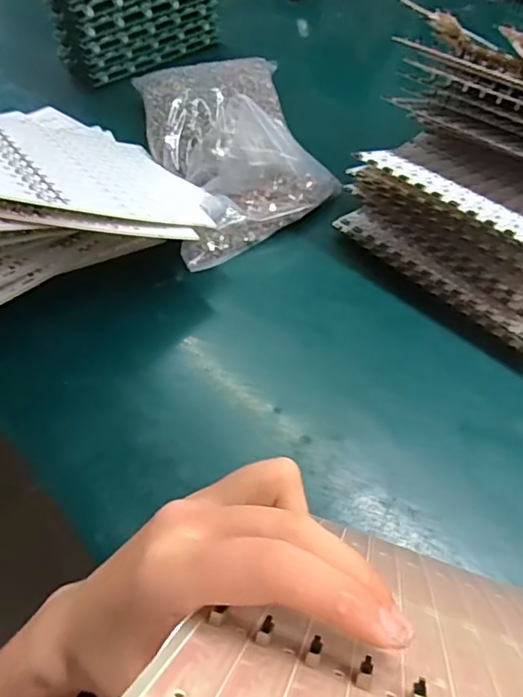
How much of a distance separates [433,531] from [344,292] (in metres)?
0.245

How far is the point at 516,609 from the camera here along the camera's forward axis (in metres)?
0.306

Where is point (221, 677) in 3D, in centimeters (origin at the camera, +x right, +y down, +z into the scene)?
(-1.2, 9.5, 16.1)

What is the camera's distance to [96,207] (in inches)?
19.01

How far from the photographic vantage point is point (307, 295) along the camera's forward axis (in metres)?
0.561

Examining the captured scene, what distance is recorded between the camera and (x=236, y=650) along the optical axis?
0.580 ft

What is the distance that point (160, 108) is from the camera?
26.91 inches

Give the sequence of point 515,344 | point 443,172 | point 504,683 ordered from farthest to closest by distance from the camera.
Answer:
point 443,172, point 515,344, point 504,683

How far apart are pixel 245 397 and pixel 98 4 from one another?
2.026 feet

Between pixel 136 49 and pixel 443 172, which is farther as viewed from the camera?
pixel 136 49

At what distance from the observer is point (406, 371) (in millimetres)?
487

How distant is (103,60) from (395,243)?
543mm

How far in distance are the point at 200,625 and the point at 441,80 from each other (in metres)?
0.531

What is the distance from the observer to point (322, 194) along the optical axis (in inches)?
24.59

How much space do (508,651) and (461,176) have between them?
1.444ft

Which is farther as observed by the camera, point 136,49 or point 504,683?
point 136,49

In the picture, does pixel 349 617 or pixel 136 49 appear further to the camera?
pixel 136 49

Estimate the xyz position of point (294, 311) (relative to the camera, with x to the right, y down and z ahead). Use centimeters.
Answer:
(3.3, -3.7, 54.9)

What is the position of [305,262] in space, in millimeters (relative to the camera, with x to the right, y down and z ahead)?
(47, -91, 591)

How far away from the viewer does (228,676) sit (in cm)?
16.3

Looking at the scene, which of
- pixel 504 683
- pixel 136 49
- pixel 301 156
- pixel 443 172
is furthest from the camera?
pixel 136 49

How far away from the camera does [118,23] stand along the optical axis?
793 millimetres
